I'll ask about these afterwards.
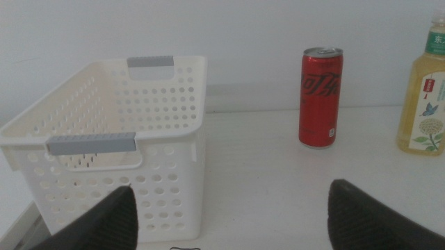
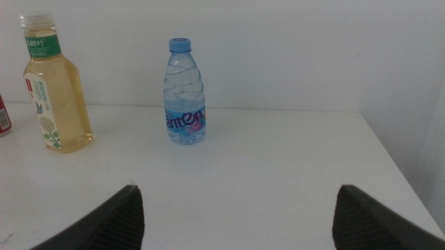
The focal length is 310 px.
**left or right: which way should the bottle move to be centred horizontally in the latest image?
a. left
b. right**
b

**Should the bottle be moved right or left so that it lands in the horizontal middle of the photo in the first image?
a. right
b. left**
b

